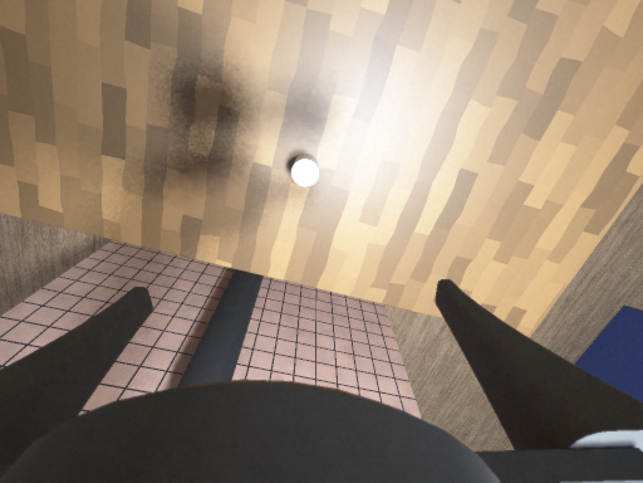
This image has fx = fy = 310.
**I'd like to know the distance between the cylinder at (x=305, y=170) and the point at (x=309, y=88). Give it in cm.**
Just about 8.8 centimetres.

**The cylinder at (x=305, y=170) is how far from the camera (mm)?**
Looks like 323 millimetres.

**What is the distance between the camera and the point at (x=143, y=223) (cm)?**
Approximately 38.8 centimetres.

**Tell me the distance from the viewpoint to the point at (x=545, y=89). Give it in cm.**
33.0 centimetres, roughly.

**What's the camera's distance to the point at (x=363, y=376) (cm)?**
The point at (x=363, y=376) sits about 78.1 centimetres away.

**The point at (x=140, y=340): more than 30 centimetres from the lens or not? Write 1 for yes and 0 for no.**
1

